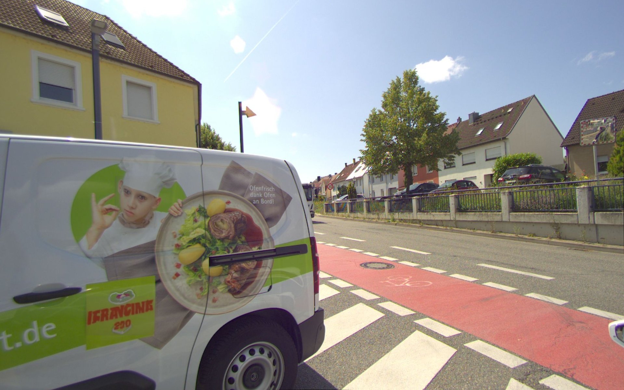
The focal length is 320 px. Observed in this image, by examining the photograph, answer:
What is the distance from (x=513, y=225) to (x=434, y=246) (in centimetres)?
500

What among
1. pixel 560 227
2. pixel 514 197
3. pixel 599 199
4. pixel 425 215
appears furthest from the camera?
pixel 425 215

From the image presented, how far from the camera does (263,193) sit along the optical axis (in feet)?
7.35

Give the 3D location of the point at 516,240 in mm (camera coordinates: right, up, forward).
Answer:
(7053, -1430, 11173)

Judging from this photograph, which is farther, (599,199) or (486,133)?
(486,133)

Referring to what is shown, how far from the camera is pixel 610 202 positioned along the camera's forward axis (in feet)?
32.5

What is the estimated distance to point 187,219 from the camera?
1930 millimetres

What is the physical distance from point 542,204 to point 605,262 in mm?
4497

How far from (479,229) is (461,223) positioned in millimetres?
1354

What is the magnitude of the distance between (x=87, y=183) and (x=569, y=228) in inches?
523

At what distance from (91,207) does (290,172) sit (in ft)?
4.12

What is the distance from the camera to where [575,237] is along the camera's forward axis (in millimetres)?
10504

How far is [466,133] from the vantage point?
42851 millimetres

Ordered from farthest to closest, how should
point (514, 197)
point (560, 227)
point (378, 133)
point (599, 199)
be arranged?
point (378, 133), point (514, 197), point (560, 227), point (599, 199)

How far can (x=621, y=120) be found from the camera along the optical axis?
22.5 m

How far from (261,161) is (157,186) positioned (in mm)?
707

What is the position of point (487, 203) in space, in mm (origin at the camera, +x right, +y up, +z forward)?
(7319, -246, 13526)

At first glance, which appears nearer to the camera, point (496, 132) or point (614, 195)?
point (614, 195)

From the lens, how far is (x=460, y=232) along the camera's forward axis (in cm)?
1324

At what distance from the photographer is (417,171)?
2012 inches

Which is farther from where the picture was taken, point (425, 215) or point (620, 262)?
point (425, 215)

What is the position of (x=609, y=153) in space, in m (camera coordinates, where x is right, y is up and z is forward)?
(20.36, 2.87, 22.05)

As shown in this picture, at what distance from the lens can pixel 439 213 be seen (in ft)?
51.2
